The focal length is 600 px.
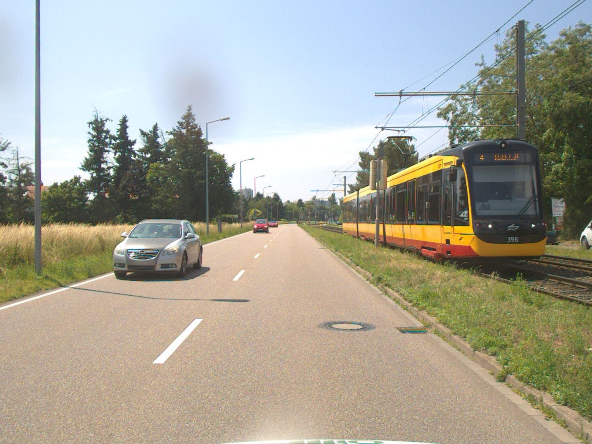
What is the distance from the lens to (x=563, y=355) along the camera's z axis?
5.83 meters

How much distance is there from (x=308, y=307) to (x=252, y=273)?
6.87 m

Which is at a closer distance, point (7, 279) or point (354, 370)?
point (354, 370)

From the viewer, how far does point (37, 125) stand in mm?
14183

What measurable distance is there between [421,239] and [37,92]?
12695mm

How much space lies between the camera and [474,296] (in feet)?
32.3

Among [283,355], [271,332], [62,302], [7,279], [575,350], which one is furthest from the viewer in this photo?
[7,279]

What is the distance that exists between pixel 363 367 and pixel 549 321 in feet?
8.68

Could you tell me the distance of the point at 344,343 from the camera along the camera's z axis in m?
7.60

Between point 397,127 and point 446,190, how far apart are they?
12709 millimetres

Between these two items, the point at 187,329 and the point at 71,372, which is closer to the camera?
the point at 71,372

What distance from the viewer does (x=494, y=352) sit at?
661 cm

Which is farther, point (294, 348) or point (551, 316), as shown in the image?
point (551, 316)

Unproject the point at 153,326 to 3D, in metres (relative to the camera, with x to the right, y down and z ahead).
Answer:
(-2.08, 1.46, 8.78)

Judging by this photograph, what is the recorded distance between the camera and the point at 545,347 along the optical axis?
571cm

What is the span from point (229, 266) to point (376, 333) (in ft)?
38.8

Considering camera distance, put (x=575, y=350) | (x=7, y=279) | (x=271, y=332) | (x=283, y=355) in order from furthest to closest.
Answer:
(x=7, y=279) > (x=271, y=332) > (x=283, y=355) > (x=575, y=350)

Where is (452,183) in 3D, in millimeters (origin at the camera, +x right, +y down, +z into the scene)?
(4483, -1049, 17031)

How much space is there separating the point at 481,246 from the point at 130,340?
35.8ft

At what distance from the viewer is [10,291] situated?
12103 mm

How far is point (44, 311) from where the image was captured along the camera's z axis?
10166mm

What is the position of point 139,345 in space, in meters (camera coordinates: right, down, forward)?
(-1.95, 1.46, 7.46)

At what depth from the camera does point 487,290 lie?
10.7m
